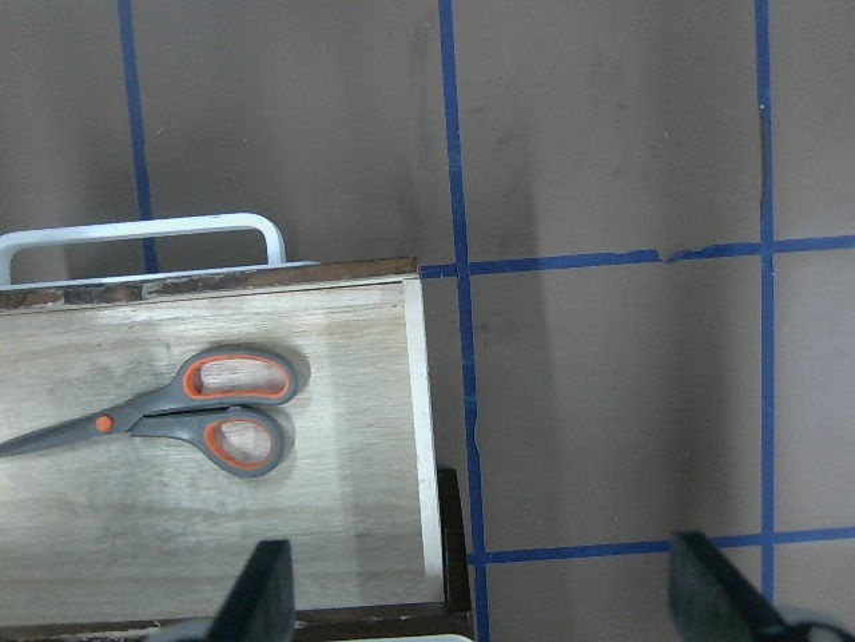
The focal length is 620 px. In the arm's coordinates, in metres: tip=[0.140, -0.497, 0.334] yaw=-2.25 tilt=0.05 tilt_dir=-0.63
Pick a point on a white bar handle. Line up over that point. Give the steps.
White bar handle: at (14, 241)
Where the gripper would land: (450, 374)
Offset right in the picture ≈ -0.243 m
Offset up in the picture ≈ 0.101 m
Picture right, in the arm's axes = (cos(yaw), sin(yaw)) = (cos(-2.25), sin(-2.25)) = (-0.628, -0.778)
Picture up, in the arm's axes = (-sin(yaw), cos(yaw)) = (0.778, -0.628)
Move = offset right × picture right + offset up × picture up = -0.243 × (-0.628, -0.778) + 0.101 × (0.778, -0.628) = (0.231, 0.126) m
Target = tip + move = (0.140, -0.497) + (0.231, 0.126) = (0.371, -0.371) m
Length of the move = √(0.231² + 0.126²) = 0.263 m
Already lined up (within 0.02 m)? 0.263 ≥ 0.02, so no
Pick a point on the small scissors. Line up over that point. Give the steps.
Small scissors: at (201, 408)
Where the gripper would land: (450, 374)
Offset right in the picture ≈ -0.154 m
Offset up in the picture ≈ -0.001 m
Picture right, in the arm's axes = (cos(yaw), sin(yaw)) = (cos(-2.25), sin(-2.25)) = (-0.628, -0.778)
Picture up, in the arm's axes = (-sin(yaw), cos(yaw)) = (0.778, -0.628)
Move = offset right × picture right + offset up × picture up = -0.154 × (-0.628, -0.778) + (-0.001) × (0.778, -0.628) = (0.096, 0.120) m
Target = tip + move = (0.140, -0.497) + (0.096, 0.120) = (0.236, -0.377) m
Length of the move = √(0.096² + 0.120²) = 0.154 m
Already lined up (within 0.02 m)? 0.154 ≥ 0.02, so no
